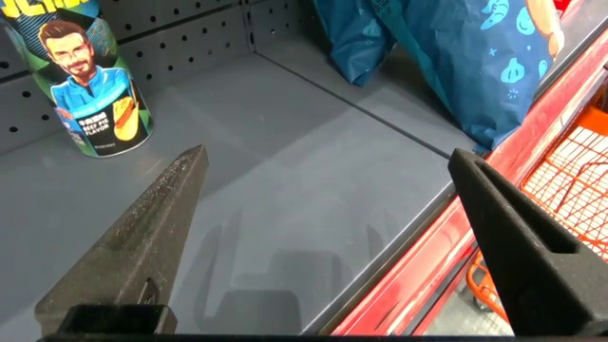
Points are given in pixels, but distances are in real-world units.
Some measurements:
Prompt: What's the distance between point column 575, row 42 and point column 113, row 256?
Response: 556 mm.

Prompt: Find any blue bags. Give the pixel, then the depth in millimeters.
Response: column 465, row 57, 269 mm

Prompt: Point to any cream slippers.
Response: Cream slippers not visible.

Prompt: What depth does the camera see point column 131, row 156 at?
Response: 279 mm.

